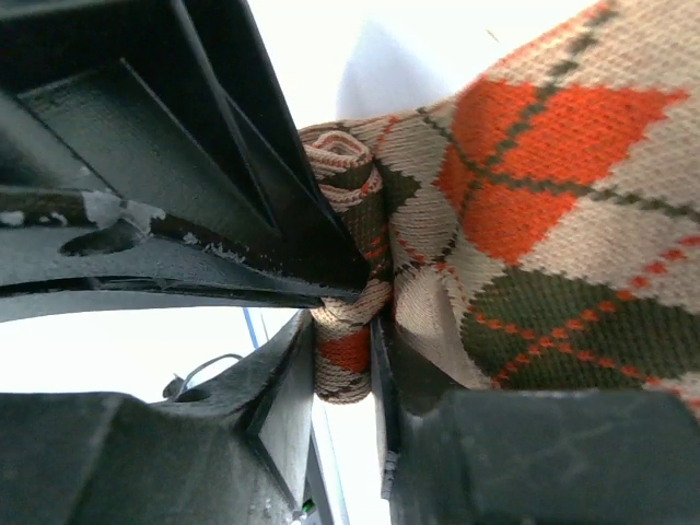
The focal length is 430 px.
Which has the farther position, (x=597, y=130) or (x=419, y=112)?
(x=419, y=112)

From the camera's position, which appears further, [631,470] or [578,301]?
[578,301]

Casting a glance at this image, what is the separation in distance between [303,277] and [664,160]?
71 millimetres

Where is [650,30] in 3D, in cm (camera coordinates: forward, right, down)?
(6.1, 4.2, -3.3)

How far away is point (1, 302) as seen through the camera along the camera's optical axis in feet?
0.208

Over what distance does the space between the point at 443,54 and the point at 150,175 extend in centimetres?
7.0

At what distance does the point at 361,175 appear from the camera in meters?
0.113

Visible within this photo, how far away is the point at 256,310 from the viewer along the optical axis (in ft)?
0.932

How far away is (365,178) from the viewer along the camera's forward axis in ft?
0.376

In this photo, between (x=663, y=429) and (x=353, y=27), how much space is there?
0.118m

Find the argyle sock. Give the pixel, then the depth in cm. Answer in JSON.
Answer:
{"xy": [547, 219], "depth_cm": 7.7}

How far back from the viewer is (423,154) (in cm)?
10.2

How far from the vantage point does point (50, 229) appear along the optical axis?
0.153 feet

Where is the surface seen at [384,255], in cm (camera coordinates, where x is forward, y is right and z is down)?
(12.5, 0.7, -0.1)

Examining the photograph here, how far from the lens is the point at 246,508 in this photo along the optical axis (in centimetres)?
7.2

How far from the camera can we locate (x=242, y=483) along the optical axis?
6.4 centimetres

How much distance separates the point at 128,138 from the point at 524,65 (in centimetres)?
6.7

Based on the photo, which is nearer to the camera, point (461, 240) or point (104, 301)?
point (104, 301)
